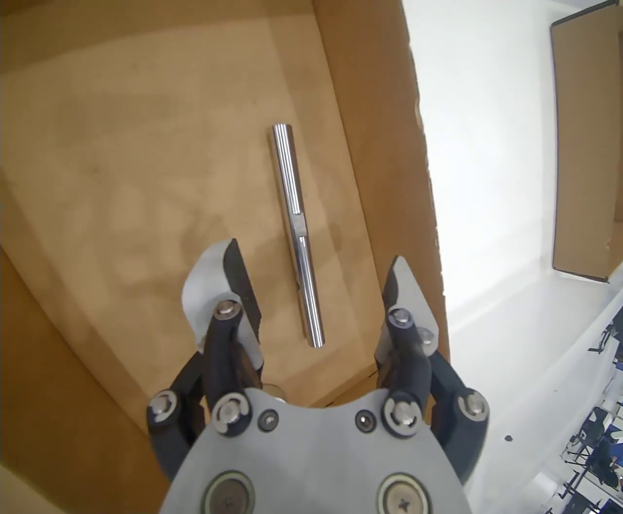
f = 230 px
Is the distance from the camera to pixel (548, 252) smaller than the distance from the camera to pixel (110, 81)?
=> No.
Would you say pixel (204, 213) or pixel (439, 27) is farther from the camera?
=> Pixel (439, 27).
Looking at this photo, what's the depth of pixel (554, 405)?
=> 40.3 cm.
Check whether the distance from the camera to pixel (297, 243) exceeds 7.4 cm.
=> Yes.
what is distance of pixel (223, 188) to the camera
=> 14.1 cm.
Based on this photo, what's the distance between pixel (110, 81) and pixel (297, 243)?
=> 13.2 cm.
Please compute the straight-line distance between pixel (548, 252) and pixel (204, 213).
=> 45.2 cm.
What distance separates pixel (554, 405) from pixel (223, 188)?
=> 67.6 cm.
